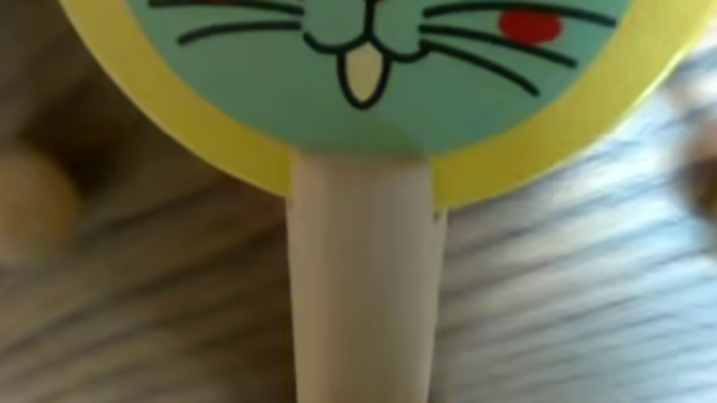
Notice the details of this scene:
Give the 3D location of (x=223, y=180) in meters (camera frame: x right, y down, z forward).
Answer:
(-0.015, -0.002, 0.070)

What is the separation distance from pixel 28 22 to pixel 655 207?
0.219 feet

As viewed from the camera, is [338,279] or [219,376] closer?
[338,279]

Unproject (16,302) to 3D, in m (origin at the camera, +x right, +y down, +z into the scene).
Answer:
(-0.045, 0.013, 0.084)

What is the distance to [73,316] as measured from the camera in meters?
0.08

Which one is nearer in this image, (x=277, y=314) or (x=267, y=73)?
(x=267, y=73)

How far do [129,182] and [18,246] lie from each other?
15mm

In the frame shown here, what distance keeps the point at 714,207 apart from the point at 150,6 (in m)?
0.06

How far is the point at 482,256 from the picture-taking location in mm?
74

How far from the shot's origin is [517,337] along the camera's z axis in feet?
0.27

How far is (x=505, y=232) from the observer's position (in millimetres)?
72

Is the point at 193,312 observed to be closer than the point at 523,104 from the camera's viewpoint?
No

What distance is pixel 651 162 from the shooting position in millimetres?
65

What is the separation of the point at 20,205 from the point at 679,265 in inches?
2.95

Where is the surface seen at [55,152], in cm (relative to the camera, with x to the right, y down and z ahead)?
(-3.3, -0.5, 7.0)

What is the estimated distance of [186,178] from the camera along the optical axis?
7.1 cm

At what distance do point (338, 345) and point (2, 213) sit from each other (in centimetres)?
4.0

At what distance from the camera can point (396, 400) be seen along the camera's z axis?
0.234 feet

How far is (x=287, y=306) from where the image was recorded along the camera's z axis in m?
0.08

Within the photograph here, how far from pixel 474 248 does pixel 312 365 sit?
23 millimetres

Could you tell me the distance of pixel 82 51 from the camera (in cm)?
6.3
